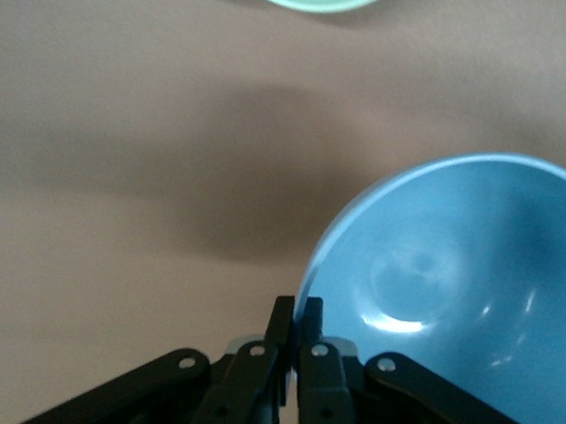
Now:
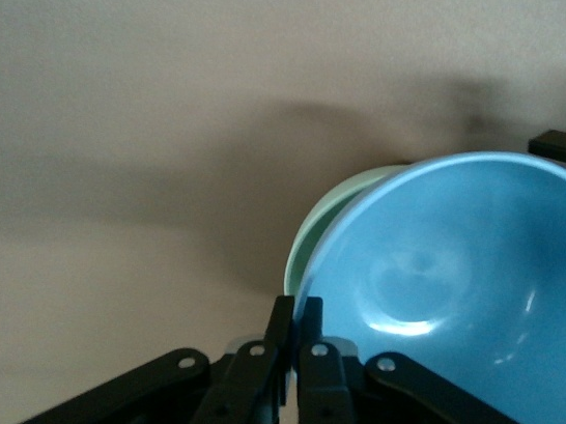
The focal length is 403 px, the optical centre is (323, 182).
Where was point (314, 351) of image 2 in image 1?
on the gripper
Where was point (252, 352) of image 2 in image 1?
on the gripper
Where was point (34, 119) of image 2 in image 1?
[200, 211]
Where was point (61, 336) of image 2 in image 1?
hidden
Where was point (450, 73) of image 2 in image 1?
hidden
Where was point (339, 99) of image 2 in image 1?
hidden
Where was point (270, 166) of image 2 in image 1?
hidden
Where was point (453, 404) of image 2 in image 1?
on the gripper
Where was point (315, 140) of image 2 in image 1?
hidden
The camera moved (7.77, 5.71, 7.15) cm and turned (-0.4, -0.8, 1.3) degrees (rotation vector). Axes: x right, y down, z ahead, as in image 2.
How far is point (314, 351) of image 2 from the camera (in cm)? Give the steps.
In image 1: it moves with the camera, so can't triangulate
Estimated depth ≈ 11.7 cm
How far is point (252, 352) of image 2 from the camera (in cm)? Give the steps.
In image 1: it moves with the camera, so can't triangulate
Estimated depth ≈ 11.7 cm
